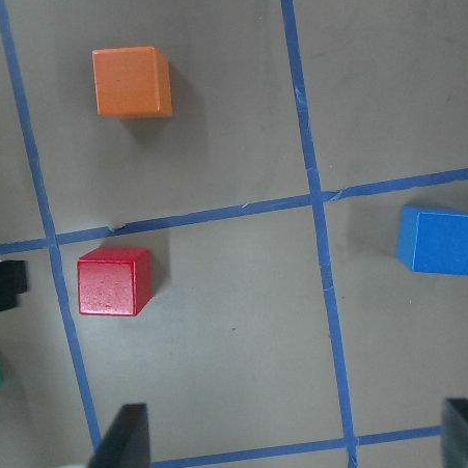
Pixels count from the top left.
the red block at <114, 274> - width: 61 mm
the red block at <114, 274> camera depth: 379 mm
